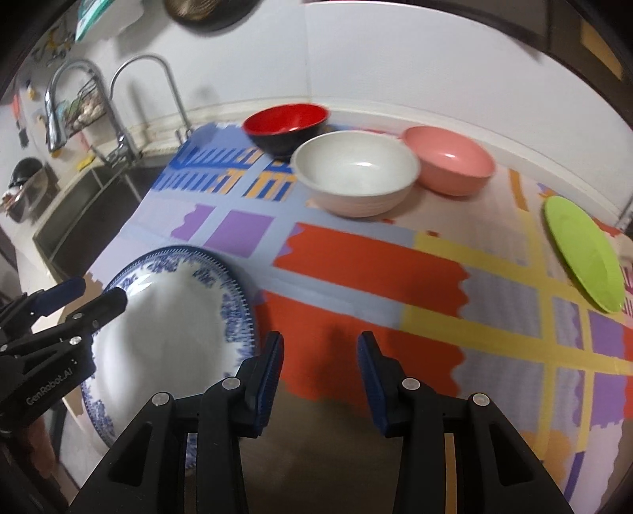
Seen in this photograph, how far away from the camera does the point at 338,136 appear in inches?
9.85

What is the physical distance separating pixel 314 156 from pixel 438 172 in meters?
0.135

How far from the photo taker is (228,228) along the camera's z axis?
24.6cm

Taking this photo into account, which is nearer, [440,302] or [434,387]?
[434,387]

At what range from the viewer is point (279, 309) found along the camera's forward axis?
0.626 ft

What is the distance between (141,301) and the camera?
0.197 metres

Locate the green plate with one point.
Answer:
(586, 253)

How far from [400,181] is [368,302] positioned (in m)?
0.134

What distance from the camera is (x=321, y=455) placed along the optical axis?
12.8 centimetres

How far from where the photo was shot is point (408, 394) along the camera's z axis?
68mm

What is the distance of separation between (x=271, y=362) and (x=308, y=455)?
9.6 cm

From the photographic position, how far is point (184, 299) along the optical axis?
0.194 meters

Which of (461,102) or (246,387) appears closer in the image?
(246,387)

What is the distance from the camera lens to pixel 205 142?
1.231ft

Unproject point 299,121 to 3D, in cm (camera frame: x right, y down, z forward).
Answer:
(-3.1, -22.3, 31.2)

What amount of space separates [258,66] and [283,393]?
46.8 centimetres

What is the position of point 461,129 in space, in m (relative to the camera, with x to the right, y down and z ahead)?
(0.221, -0.222, 0.286)

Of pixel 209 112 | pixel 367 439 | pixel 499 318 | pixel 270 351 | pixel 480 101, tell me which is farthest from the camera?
pixel 209 112
